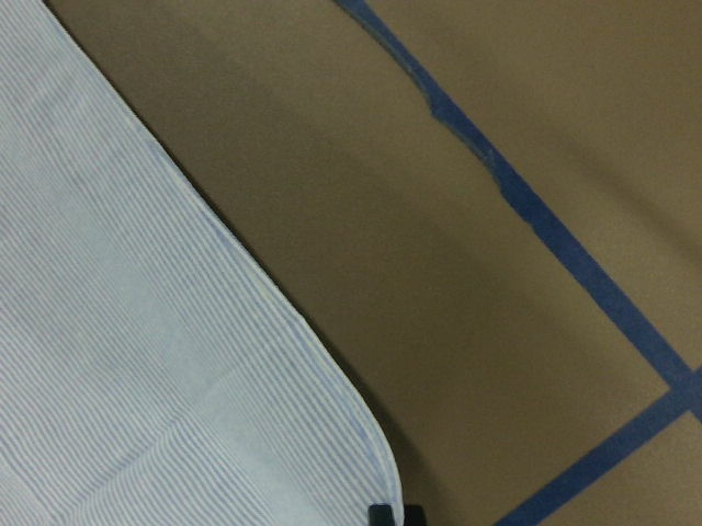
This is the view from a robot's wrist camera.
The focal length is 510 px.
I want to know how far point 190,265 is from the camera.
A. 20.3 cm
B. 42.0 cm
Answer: A.
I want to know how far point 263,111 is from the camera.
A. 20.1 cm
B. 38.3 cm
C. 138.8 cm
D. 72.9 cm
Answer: A.
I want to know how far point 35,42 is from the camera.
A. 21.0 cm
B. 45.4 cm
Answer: A.
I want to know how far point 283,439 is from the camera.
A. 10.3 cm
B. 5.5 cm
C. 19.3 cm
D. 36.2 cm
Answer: C.
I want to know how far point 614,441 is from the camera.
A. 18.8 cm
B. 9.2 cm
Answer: A.
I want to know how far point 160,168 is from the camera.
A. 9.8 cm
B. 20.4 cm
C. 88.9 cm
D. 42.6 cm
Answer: B.
